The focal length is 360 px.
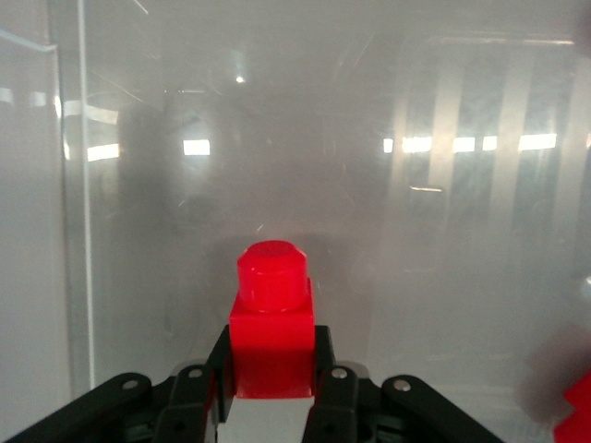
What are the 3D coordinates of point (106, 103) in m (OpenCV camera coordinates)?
(-0.087, -0.055, 0.162)

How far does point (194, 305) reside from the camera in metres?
0.18

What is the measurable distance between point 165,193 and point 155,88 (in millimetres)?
48

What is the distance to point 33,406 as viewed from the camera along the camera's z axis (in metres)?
0.19

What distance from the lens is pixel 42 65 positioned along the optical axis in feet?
0.52

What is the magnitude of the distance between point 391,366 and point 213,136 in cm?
14.4

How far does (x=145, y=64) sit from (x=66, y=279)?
0.363ft

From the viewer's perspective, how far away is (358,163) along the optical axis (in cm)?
16.6

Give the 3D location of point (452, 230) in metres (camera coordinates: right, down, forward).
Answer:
(0.074, 0.002, 0.171)

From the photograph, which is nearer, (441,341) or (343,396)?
(343,396)

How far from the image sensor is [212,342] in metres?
0.18

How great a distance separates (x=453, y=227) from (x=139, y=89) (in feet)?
0.52

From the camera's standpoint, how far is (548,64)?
158mm

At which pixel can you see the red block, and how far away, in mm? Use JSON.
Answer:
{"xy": [272, 323], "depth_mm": 130}

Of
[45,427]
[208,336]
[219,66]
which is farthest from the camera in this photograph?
[208,336]

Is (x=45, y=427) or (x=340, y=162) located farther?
(x=340, y=162)

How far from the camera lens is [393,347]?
0.594 ft

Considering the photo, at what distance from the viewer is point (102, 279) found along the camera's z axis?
17.6 cm
